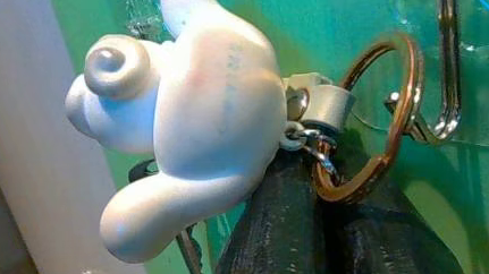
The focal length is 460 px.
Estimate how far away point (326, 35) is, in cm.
10.0
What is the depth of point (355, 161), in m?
0.09
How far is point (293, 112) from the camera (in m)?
0.09
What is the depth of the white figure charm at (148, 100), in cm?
8.0
